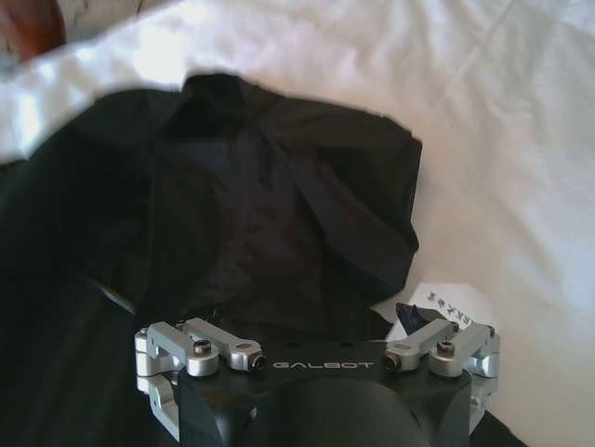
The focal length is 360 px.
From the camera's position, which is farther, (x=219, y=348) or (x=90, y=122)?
(x=90, y=122)

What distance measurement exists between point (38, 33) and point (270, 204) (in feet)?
1.715

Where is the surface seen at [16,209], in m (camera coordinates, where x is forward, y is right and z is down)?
(0.224, -0.171, -0.010)

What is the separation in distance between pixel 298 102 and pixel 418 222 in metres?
0.165

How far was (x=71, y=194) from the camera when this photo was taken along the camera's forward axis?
24.8cm

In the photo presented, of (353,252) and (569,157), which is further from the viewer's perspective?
(569,157)

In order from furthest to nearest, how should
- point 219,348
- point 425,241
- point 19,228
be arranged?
1. point 425,241
2. point 19,228
3. point 219,348

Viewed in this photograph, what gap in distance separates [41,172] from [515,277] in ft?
1.184

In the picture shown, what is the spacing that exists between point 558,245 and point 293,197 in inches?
9.71

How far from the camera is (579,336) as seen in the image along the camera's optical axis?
10.72 inches

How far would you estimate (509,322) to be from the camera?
274 millimetres

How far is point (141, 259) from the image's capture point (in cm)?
27.1

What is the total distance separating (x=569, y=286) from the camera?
0.297 metres

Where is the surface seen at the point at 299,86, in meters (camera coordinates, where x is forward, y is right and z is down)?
(0.415, 0.008, -0.160)

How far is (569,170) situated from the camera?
37.2cm

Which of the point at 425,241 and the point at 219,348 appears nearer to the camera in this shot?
the point at 219,348

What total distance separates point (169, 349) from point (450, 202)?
29.1 cm

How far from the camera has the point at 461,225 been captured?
325 mm

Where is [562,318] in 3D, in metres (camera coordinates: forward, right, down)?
(0.280, 0.210, 0.072)

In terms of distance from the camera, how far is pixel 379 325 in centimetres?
25.6

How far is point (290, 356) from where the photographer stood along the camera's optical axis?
0.122m

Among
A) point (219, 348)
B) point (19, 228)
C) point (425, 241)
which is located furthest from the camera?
point (425, 241)
